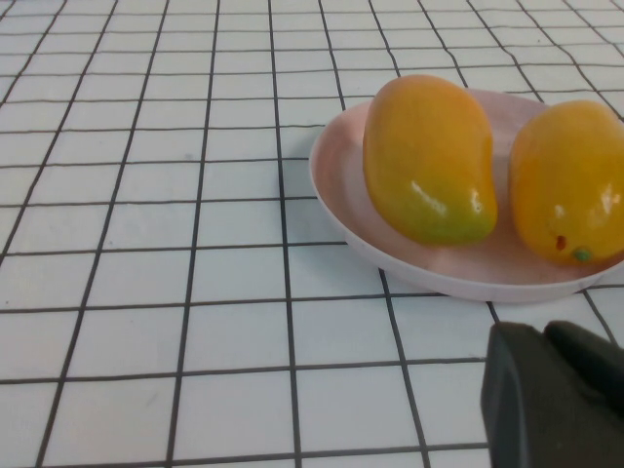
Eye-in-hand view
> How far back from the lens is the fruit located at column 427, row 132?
29.1cm
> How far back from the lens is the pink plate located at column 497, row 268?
30.1cm
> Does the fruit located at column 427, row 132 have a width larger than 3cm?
Yes
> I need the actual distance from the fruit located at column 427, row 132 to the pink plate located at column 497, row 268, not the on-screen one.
7.8cm
